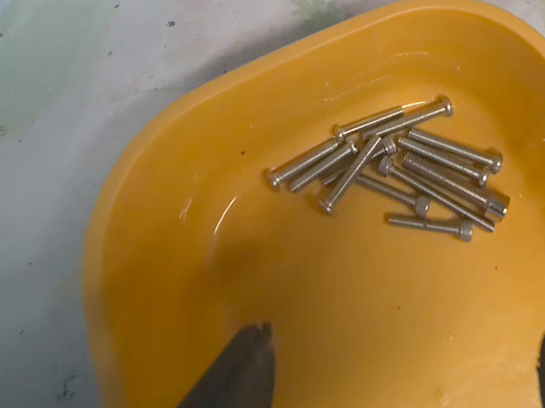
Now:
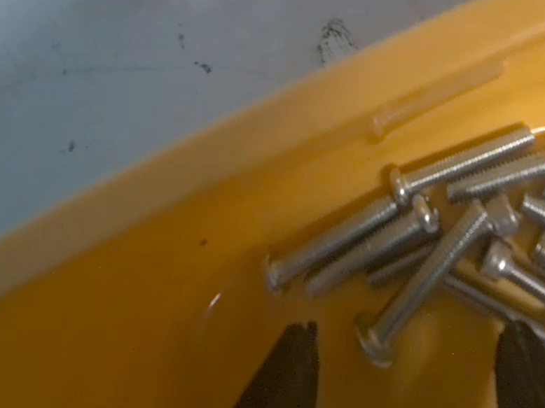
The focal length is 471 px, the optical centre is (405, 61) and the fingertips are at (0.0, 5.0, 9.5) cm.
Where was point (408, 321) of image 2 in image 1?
[342, 199]
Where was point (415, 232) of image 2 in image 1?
[347, 154]
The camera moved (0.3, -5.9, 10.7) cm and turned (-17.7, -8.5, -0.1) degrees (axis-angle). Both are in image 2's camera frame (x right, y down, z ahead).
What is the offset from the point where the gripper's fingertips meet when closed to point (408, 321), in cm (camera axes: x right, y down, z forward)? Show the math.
Match in image 1: (342, 199)
Lens distortion: small
Without the rotation = (342, 199) rotated by (17.7, 8.5, 0.1) degrees = (414, 49)
Parallax in y = 49 − 321 = -272 px
Pixels from centre = 49 − 61 = -12 px
Depth = (focal length × move down − pixels from centre × move ahead) ÷ parallax = (471 × (-5.9) − (-12) × 10.7) ÷ (-272) = (-2778.9 − (-128.4)) ÷ (-272) = -2650.5 ÷ (-272) = 9.7 cm
Right of the camera ≈ 0.1 cm
Down from the camera ≈ 5.0 cm
Offset = (right, down, depth) − fingertips = (0.1, 5.0, 9.7) − (0.0, 5.0, 9.5) = (0.1, 0.0, 0.2) cm
Is that point where the fingertips would close? yes
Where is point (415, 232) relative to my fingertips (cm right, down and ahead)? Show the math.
Match in image 1: (347, 154)
Lens distortion: small
Without the rotation = (347, 154) rotated by (17.7, 8.5, 0.1) degrees = (418, 7)
Parallax in y = 7 − 232 = -225 px
Pixels from centre = 7 − 61 = -54 px
Depth = (focal length × move down − pixels from centre × move ahead) ÷ parallax = (471 × (-5.9) − (-54) × 10.7) ÷ (-225) = (-2778.9 − (-577.8)) ÷ (-225) = -2201.1 ÷ (-225) = 9.8 cm
Right of the camera ≈ 0.2 cm
Down from the camera ≈ 3.3 cm
Offset = (right, down, depth) − fingertips = (0.2, 3.3, 9.8) − (0.0, 5.0, 9.5) = (0.2, -1.7, 0.3) cm
Is that point where the fingertips would close? maybe
